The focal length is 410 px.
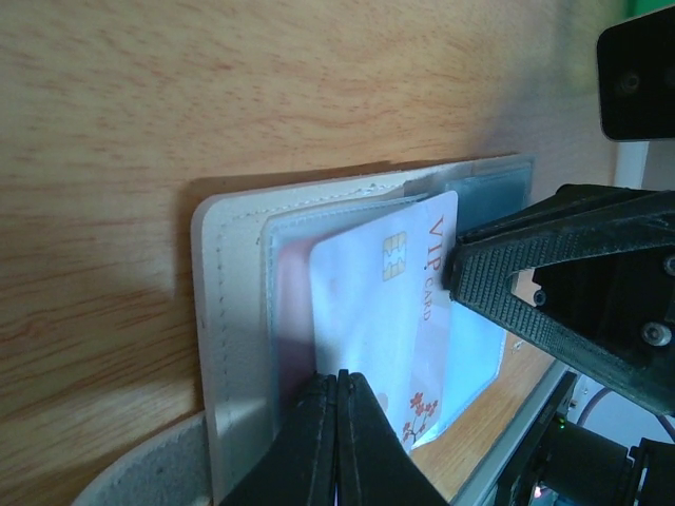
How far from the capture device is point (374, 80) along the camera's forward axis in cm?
9.2

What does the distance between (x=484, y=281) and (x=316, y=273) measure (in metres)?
0.06

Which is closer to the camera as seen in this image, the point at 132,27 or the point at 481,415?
the point at 132,27

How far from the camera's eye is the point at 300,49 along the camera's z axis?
75 millimetres

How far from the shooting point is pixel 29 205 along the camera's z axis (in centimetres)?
5.0

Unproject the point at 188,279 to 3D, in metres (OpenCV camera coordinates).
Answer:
(-0.025, 0.005, 0.069)

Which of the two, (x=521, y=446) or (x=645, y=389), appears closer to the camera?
(x=645, y=389)

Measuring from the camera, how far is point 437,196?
0.11 meters

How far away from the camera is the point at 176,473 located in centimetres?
7.6

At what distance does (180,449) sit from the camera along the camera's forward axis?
75 millimetres

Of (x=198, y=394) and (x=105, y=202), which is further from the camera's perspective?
(x=198, y=394)

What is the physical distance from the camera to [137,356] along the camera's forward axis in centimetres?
6.6

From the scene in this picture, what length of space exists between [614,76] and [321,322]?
14.4 cm

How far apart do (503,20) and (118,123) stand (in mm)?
127

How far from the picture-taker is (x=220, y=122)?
6.7 centimetres

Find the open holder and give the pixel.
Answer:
(227, 316)

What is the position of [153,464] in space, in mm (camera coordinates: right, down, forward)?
(-32, 38, 72)
